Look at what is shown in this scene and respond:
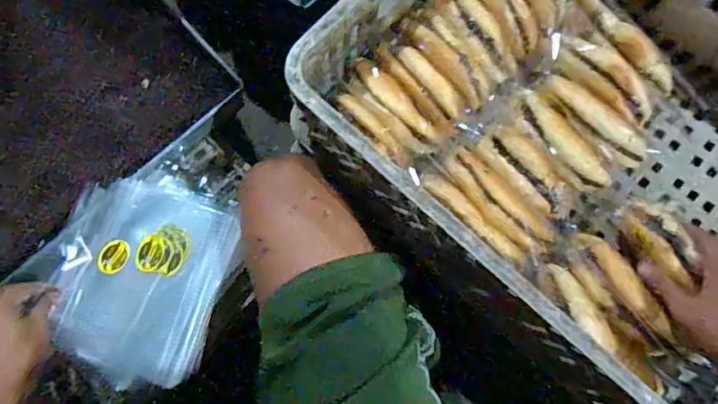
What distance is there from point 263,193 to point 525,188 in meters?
0.289

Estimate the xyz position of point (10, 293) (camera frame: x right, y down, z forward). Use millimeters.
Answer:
(-346, 92, 470)

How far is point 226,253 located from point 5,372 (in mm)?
245

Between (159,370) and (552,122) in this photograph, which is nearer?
(159,370)

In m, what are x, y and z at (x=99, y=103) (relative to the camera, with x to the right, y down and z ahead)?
(-0.341, -0.129, 0.620)

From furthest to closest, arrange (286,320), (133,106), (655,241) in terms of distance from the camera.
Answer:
(133,106)
(655,241)
(286,320)

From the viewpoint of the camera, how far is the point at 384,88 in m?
0.582

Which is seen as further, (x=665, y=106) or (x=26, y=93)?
(x=665, y=106)

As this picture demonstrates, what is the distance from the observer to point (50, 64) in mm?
586

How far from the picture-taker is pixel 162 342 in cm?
55.1

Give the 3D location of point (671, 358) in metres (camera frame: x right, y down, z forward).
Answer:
(0.319, 0.161, 0.581)

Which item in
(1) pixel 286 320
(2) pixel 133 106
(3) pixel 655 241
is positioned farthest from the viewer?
(2) pixel 133 106

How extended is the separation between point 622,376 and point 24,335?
0.533 meters

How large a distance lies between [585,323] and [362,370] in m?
0.236

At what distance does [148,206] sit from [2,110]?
217mm

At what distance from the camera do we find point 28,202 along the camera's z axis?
22.89 inches

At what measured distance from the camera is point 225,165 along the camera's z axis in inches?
25.46

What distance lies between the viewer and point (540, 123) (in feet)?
1.957

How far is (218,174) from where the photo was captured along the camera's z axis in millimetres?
635

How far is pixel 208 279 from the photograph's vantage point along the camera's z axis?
579mm

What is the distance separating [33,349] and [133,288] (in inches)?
4.85

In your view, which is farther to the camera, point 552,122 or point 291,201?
point 552,122

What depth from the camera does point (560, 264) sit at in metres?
0.603
